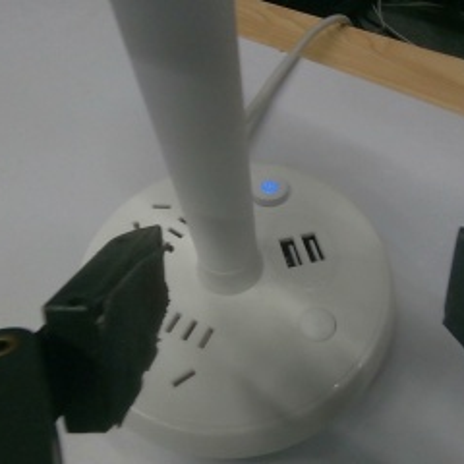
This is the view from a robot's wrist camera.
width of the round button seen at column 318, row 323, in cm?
1.1 cm.
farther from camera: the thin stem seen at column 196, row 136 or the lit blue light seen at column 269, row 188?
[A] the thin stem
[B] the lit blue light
[B] the lit blue light
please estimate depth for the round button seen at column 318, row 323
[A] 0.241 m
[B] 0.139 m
[B] 0.139 m
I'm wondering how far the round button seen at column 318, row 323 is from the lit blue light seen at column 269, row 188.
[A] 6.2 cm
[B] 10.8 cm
[A] 6.2 cm
